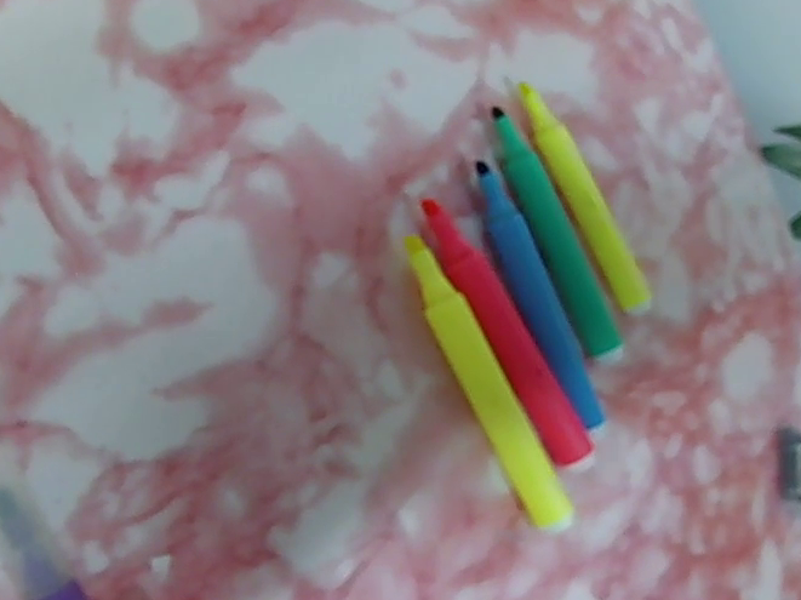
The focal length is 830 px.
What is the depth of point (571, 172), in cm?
36.9
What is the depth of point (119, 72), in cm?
21.9
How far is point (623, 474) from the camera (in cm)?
36.5
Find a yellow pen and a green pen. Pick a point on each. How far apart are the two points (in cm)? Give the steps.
Yellow pen: pixel (450, 319), depth ≈ 28.8 cm
Green pen: pixel (558, 241), depth ≈ 35.0 cm
Difference across the image ≈ 5.4 cm
Depth difference = 35.0 - 28.8 = 6.2 cm
Total distance = √(difference across the image² + depth difference²) = √(5.4² + 6.2²) = 8.2 cm
